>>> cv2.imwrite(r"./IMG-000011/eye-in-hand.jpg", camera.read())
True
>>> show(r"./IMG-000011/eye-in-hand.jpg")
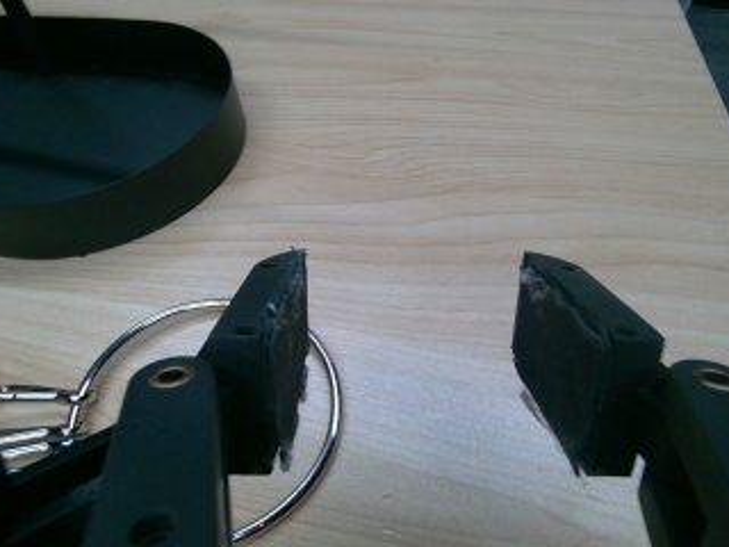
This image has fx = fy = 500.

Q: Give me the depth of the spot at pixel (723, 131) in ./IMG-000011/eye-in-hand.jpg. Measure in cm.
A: It's about 25 cm away.
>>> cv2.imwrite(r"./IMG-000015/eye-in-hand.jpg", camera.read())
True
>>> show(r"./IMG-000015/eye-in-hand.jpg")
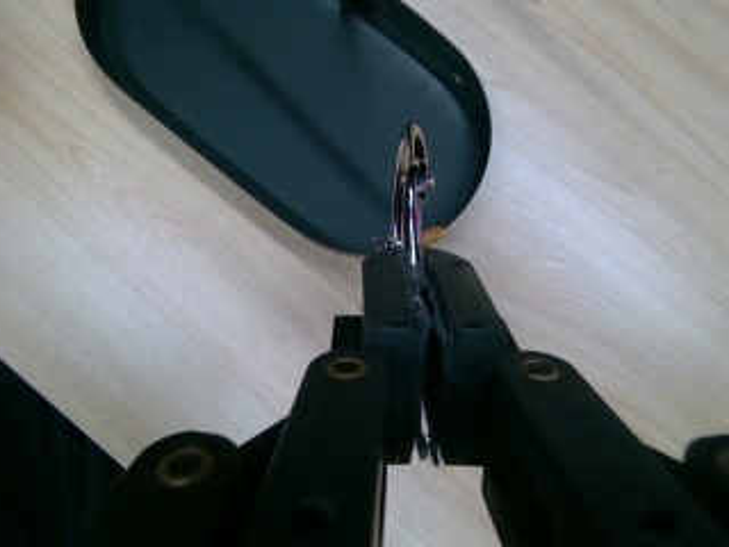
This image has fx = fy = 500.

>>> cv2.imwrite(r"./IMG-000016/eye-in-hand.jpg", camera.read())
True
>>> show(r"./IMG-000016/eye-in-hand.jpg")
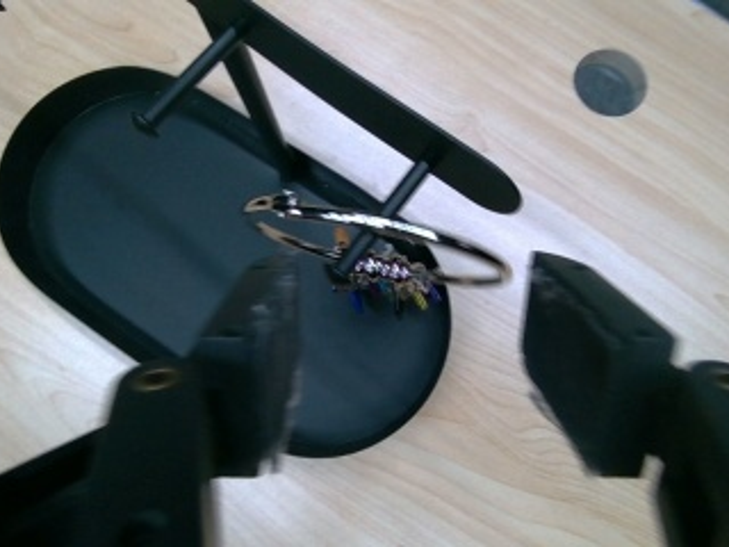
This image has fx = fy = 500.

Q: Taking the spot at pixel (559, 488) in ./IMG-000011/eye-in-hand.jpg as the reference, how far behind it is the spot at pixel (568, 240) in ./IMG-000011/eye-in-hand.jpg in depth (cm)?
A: The gap is 6 cm.
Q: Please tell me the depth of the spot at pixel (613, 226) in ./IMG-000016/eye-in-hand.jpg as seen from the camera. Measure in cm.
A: Close to 32 cm.
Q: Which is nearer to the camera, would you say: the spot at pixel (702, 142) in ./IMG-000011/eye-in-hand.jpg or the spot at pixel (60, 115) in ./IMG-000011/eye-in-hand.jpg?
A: The spot at pixel (702, 142) in ./IMG-000011/eye-in-hand.jpg is nearer the lens.
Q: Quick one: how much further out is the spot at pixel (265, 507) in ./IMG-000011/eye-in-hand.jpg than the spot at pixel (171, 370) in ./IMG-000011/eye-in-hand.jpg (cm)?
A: It's 8 cm farther away.
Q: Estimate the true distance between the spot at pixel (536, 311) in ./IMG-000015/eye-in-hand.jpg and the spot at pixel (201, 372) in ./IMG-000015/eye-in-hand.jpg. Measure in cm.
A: Roughly 23 cm in a straight line.
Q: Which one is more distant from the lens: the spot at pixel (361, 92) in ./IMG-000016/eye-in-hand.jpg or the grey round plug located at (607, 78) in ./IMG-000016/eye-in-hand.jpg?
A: The grey round plug located at (607, 78) in ./IMG-000016/eye-in-hand.jpg lies farther out.
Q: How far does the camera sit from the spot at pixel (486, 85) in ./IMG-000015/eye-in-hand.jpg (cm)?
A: 34 cm, roughly.
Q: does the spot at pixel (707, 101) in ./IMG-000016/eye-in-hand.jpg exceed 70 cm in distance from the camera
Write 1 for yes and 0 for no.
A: 0
